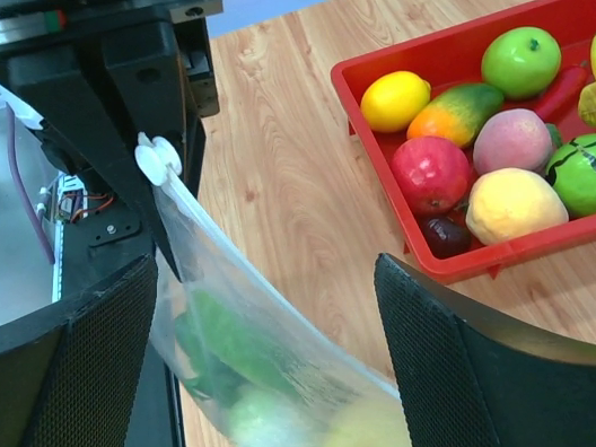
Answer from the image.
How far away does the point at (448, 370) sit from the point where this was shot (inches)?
3.7 inches

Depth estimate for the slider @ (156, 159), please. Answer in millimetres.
157 millimetres

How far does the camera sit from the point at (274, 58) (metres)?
0.670 metres

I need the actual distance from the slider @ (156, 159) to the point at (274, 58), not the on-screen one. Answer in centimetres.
56.4 centimetres

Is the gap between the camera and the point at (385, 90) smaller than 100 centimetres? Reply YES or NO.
YES

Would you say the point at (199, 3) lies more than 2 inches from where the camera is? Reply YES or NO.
YES

